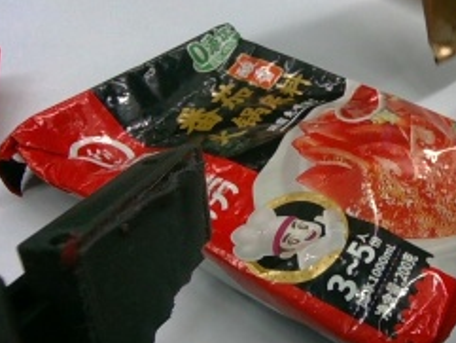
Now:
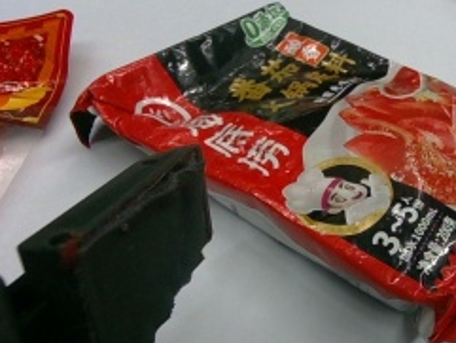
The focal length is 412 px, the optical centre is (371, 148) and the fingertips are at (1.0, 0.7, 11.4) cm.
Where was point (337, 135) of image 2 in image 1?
[290, 168]
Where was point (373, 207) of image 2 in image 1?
[327, 248]
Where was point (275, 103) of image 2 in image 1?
[225, 133]
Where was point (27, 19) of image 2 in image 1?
out of view
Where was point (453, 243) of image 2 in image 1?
[412, 282]
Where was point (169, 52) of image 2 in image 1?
[107, 85]
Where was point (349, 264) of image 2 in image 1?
[303, 314]
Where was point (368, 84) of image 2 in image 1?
[323, 107]
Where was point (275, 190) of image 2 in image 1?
[222, 235]
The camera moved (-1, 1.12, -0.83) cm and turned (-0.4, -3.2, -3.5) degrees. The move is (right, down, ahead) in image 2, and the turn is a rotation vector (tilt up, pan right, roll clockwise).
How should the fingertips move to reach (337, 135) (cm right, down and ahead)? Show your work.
Same point in image 1: (290, 168)
Lens distortion: small
Corrected for the turn = (290, 168) rotated by (0.4, 3.2, 3.5) degrees = (313, 161)
Disparity in y = 161 - 135 = 26 px
Pixels from centre = 161 - 148 = 13 px
Depth = (focal length × move down - pixels from centre × move ahead) / disparity = (412 × 1.12 - 13 × (-0.83)) / 26 = (461.44 - (-10.79)) / 26 = 472.23 / 26 = 18.2 cm
Right of the camera = (x - centre x) × depth / focal length = (337 - 371) × 18.2 / 412 = -1.5 cm
Down from the camera = (y - centre y) × depth / focal length = (135 - 148) × 18.2 / 412 = -0.6 cm
From the fingertips = (right, down, depth) - fingertips = (-1.5, -0.6, 18.2) - (1.0, 0.7, 11.4) = (-2.5, -1.3, 6.8) cm
Would the fingertips close on that exact spot? no
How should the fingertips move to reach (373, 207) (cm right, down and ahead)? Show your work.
Same point in image 1: (327, 248)
Lens distortion: small
Corrected for the turn = (327, 248) rotated by (0.4, 3.2, 3.5) degrees = (344, 242)
Disparity in y = 242 - 207 = 35 px
Pixels from centre = 242 - 148 = 94 px
Depth = (focal length × move down - pixels from centre × move ahead) / disparity = (412 × 1.12 - 94 × (-0.83)) / 35 = (461.44 - (-78.02)) / 35 = 539.46 / 35 = 15.4 cm
Right of the camera = (x - centre x) × depth / focal length = (373 - 371) × 15.4 / 412 = 0.1 cm
Down from the camera = (y - centre y) × depth / focal length = (207 - 148) × 15.4 / 412 = 2.2 cm
From the fingertips = (right, down, depth) - fingertips = (0.1, 2.2, 15.4) - (1.0, 0.7, 11.4) = (-0.9, 1.5, 4.0) cm
Would the fingertips close on that exact spot? no
